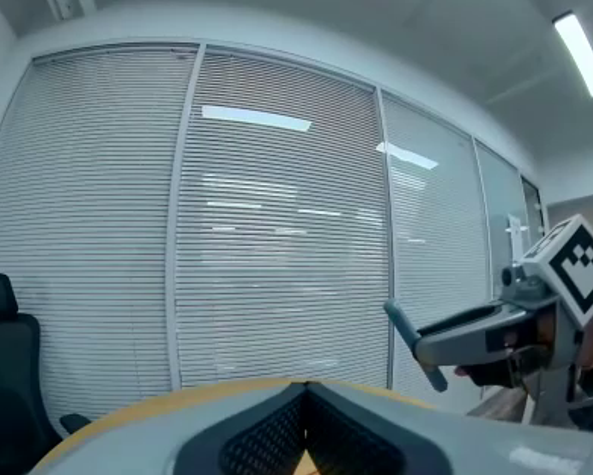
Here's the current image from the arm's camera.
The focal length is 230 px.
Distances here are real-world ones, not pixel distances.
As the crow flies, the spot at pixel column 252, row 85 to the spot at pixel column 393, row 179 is 37.2 inches.
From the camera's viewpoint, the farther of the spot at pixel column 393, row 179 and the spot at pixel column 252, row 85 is the spot at pixel column 393, row 179.
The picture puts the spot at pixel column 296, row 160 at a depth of 44.1 inches.
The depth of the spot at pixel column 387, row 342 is 43.8 inches.
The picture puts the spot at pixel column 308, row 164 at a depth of 44.7 inches.
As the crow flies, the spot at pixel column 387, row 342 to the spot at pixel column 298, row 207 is 34.2 inches.
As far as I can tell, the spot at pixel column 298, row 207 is 42.5 inches from the camera.
